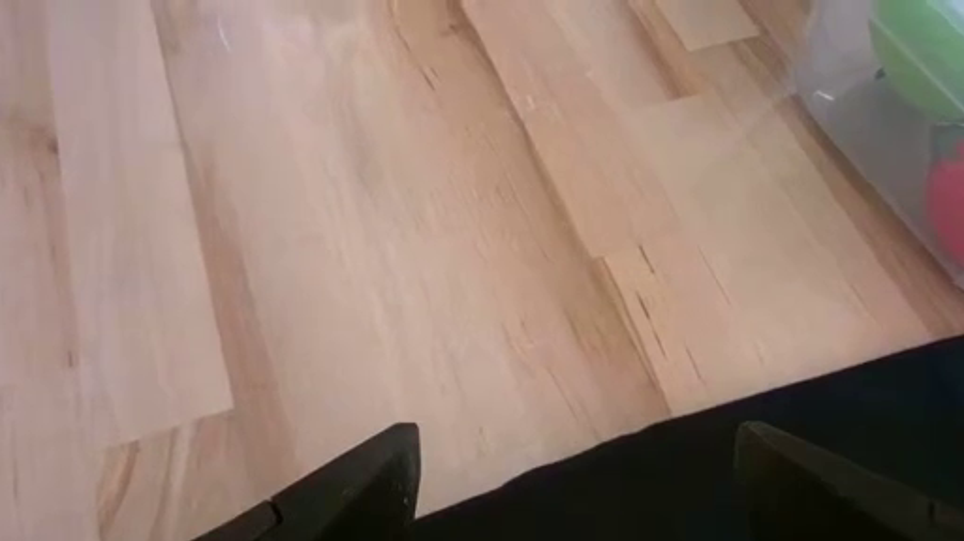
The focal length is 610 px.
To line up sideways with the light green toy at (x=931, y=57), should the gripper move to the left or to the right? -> Right
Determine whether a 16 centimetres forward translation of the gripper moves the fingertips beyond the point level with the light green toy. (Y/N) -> Y
